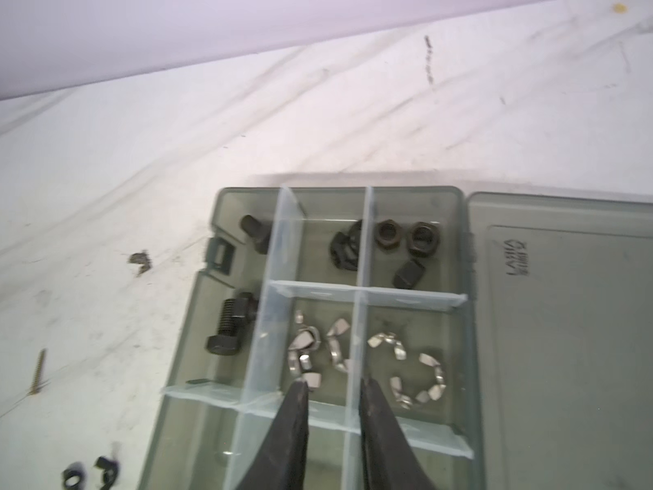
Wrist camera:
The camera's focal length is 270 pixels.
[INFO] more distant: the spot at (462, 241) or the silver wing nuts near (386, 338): The silver wing nuts near (386, 338).
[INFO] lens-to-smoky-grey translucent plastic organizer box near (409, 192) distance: 7.9 in.
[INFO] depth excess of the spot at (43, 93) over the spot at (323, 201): 9.0 in.
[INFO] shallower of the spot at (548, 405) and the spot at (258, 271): The spot at (548, 405).
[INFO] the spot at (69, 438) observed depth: 9.8 in.
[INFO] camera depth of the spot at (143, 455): 9.0 in.
